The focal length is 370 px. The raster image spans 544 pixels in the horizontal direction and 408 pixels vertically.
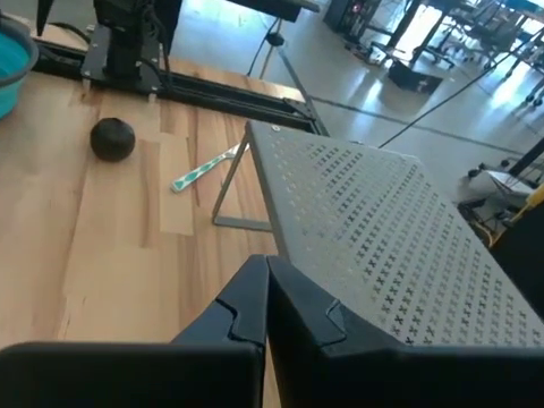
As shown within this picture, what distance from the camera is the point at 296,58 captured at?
3.60 meters

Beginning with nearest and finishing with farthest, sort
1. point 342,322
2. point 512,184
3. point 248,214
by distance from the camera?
1. point 342,322
2. point 248,214
3. point 512,184

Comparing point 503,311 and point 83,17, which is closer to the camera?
point 503,311

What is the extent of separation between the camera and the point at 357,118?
3121 millimetres

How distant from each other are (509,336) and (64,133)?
1.750 ft

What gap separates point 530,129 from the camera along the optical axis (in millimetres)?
4688

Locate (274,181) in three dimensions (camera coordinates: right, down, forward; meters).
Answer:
(0.002, -0.019, 0.321)

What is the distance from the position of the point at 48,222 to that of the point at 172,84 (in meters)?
0.37

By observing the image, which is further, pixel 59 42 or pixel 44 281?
pixel 59 42

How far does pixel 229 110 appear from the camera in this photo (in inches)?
26.63

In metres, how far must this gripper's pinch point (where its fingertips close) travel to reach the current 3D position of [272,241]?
0.38

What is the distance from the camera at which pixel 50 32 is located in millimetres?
624

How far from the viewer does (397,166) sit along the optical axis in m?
0.43

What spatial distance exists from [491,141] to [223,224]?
13.782ft

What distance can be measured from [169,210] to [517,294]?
14.45 inches

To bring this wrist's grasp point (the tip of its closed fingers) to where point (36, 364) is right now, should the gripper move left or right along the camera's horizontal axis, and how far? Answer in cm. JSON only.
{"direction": "left", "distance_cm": 2.1}

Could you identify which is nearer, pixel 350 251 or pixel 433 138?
pixel 350 251

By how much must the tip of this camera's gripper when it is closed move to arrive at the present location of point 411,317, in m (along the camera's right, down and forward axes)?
(0.099, 0.061, 0.160)

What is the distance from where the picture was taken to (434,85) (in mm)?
4255

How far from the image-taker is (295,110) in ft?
2.46

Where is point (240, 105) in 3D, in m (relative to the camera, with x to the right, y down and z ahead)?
(-0.059, -0.182, 0.683)

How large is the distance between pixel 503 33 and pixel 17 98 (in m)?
5.33

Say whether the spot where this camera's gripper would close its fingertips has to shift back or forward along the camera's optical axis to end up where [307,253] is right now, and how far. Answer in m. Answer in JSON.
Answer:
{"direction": "forward", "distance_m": 0.165}

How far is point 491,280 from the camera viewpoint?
0.34 metres

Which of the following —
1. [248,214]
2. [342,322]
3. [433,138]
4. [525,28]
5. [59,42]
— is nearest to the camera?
[342,322]

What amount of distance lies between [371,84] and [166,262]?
3.85 metres

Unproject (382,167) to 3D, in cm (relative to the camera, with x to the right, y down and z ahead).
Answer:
(11.8, -4.0, 41.3)
